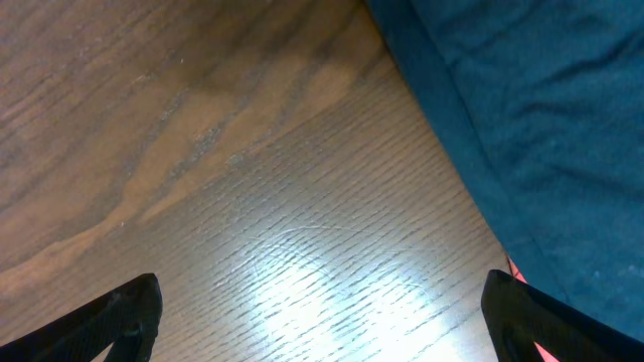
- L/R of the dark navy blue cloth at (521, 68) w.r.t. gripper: right
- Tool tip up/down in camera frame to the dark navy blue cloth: up
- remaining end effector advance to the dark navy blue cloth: 97 mm
